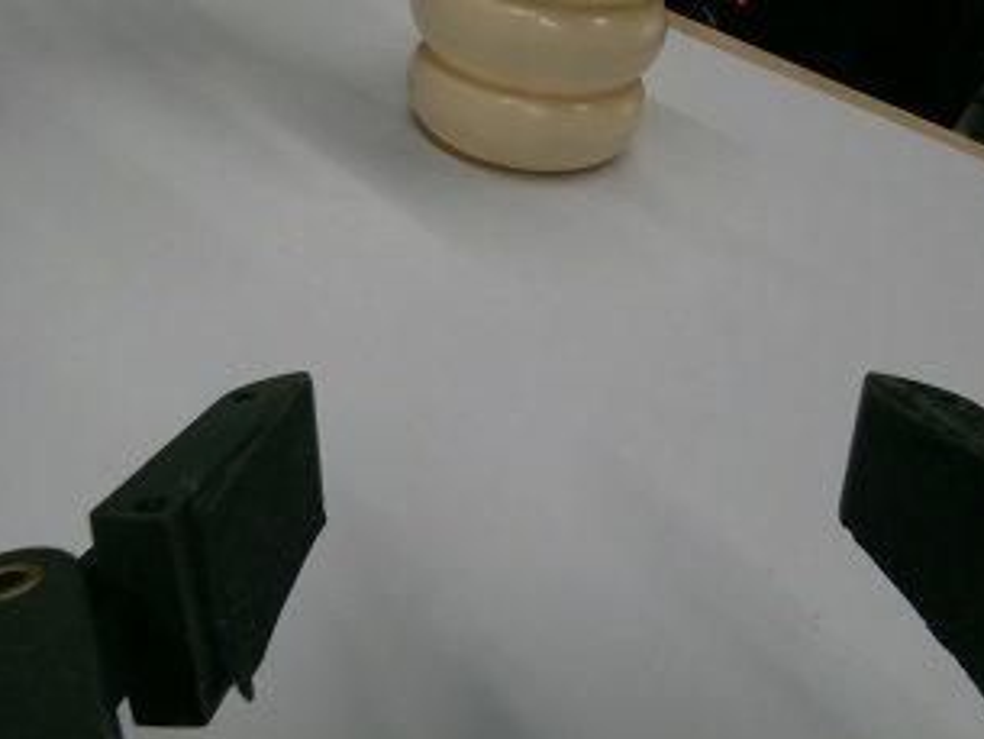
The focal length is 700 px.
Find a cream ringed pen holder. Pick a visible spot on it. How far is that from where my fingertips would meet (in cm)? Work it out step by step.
Where the fingertips would meet: at (576, 441), depth ~ 11.2 cm
Cream ringed pen holder: at (524, 69), depth ~ 25.3 cm
Ahead = object depth - fingertip depth = 25.3 - 11.2 = 14.1 cm
Right of the fingertips ~ -0.7 cm
Down from the fingertips ~ -12.4 cm
Straight-line distance = sqrt(ahead**2 + right**2 + down**2) = sqrt(14.1**2 + (-0.7)**2 + (-12.4)**2) = 18.8 cm
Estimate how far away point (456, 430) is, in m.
0.186
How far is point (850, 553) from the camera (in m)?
0.175
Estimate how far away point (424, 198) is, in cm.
26.4
